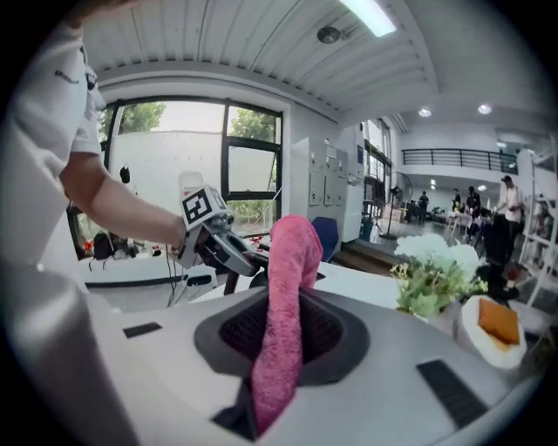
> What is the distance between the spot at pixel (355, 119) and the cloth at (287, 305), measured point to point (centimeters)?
323.0 cm
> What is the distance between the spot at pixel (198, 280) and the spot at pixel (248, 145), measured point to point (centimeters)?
197.9 cm
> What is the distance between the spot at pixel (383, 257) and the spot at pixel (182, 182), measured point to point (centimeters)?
286.7 cm
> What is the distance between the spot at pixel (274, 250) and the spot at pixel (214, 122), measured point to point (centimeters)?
231.4 cm
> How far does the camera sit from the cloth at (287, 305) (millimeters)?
77 mm
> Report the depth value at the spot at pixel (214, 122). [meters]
1.549 m
